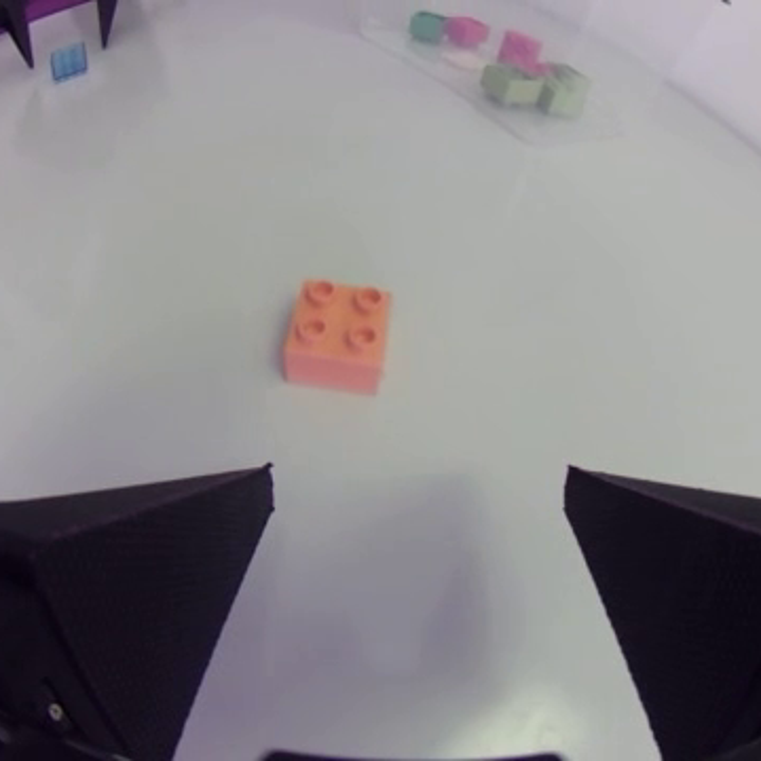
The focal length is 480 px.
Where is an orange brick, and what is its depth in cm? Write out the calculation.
Position in the image: (339, 326)
Endpoints: (328, 388), (344, 286)
Span in the image = sqrt((344 - 328)**2 + (388 - 286)**2) = 103 px
Actual span ~ 3.5 cm
Distance from the camera = focal length * actual span / span in the image = 480 * 3.5 / 103 = 16.3 cm
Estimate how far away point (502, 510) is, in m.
0.148
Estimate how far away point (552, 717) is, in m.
0.110
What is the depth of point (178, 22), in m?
0.349
